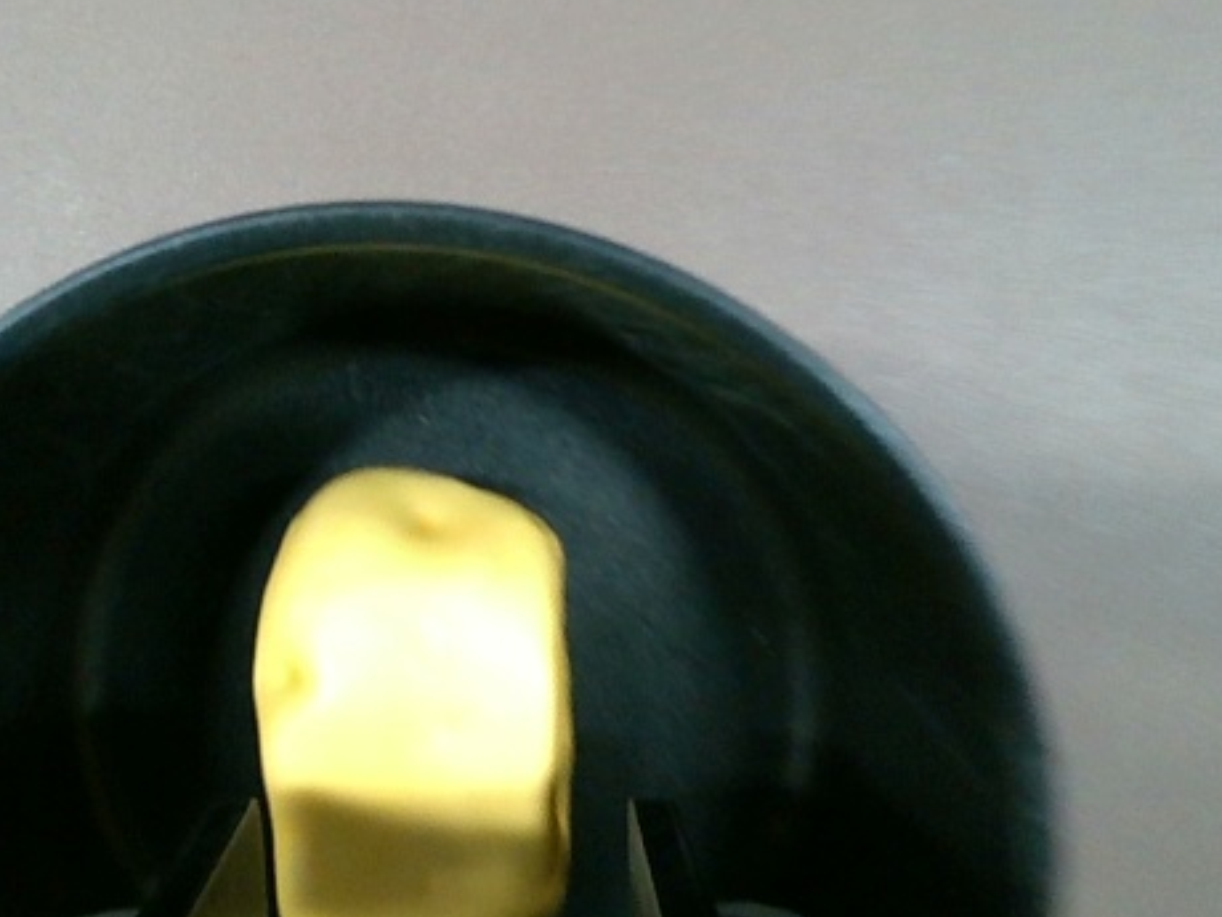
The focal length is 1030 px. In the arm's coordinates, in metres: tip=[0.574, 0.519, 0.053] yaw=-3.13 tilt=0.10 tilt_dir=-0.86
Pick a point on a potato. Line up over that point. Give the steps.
Potato: pixel (413, 721)
Where the gripper would land: (445, 836)
Offset right in the picture ≈ -0.005 m
Offset up in the picture ≈ 0.019 m
Picture right, in the arm's axes = (cos(yaw), sin(yaw)) = (cos(-3.13), sin(-3.13)) = (-1.000, -0.012)
Picture up, in the arm's axes = (-sin(yaw), cos(yaw)) = (0.012, -1.000)
Move = offset right · picture right + offset up · picture up = -0.005 · (-1.000, -0.012) + 0.019 · (0.012, -1.000) = (0.005, -0.019) m
Target = tip + move = (0.574, 0.519) + (0.005, -0.019) = (0.579, 0.500) m
Distance to move = √(0.005² + (-0.019)²) = 0.01965 m
Lined up before moving (within 0.02 m)? 0.01965 < 0.02, so yes
